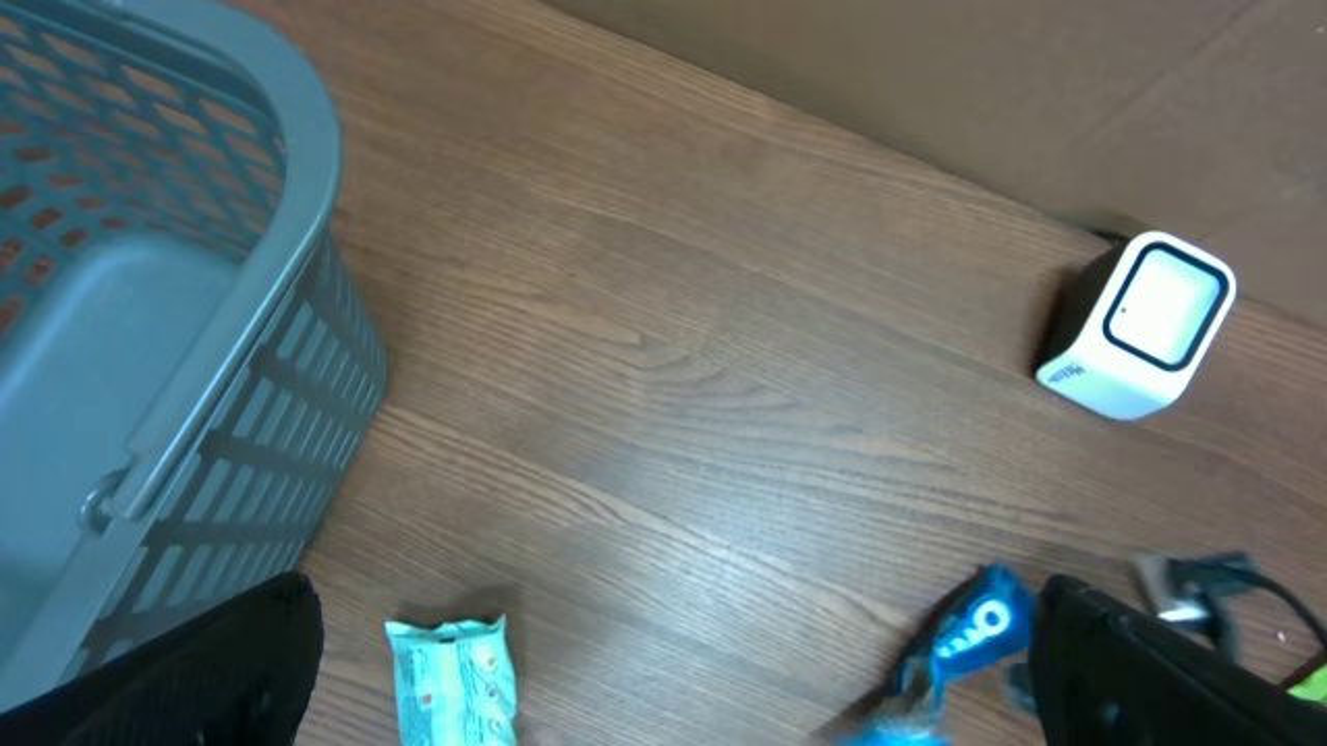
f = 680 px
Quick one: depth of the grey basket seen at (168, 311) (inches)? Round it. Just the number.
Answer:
19
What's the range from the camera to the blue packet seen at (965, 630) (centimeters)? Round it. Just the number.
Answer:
46
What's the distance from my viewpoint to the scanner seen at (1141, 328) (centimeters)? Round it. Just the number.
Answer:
50
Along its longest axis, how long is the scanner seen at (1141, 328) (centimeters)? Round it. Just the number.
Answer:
14
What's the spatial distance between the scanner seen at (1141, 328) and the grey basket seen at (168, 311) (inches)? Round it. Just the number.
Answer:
28
